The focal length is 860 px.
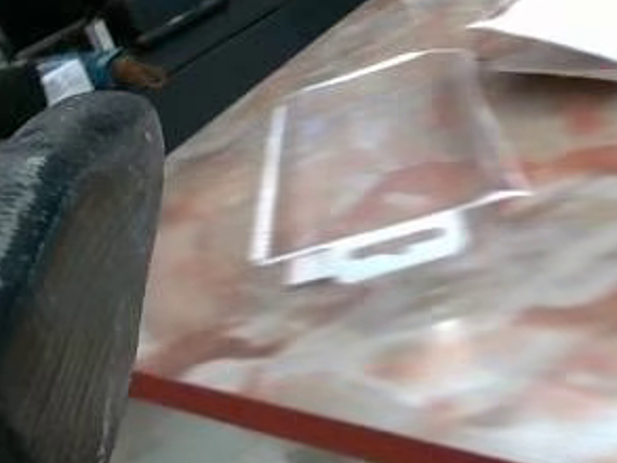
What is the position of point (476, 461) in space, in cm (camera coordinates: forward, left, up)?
(24.4, -4.8, -6.5)

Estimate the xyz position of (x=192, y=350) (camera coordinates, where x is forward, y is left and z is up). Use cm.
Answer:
(33.4, 4.4, -4.5)

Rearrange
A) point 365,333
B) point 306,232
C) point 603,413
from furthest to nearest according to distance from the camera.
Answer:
point 306,232 → point 365,333 → point 603,413

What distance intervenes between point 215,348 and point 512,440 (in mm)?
129

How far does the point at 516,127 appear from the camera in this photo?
397 millimetres

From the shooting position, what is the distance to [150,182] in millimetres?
94

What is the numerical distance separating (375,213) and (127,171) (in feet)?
0.957

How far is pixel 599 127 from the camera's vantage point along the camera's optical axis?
1.224ft

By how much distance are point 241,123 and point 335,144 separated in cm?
9.6

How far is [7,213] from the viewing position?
6.6cm

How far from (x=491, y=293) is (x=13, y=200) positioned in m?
0.250

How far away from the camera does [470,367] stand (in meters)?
0.273

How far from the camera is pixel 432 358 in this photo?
0.928 ft

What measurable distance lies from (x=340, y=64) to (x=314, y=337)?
0.937 feet

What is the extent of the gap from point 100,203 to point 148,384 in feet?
0.890

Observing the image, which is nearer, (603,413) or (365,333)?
(603,413)

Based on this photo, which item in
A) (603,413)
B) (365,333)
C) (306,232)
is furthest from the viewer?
(306,232)

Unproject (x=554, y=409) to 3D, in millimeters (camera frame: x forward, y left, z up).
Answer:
(247, -71, -51)

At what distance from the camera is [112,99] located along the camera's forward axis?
0.090 metres

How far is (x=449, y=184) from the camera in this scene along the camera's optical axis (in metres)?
0.371

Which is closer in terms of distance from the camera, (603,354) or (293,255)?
(603,354)

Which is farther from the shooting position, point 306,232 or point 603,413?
point 306,232

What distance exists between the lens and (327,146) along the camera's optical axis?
1.463 ft
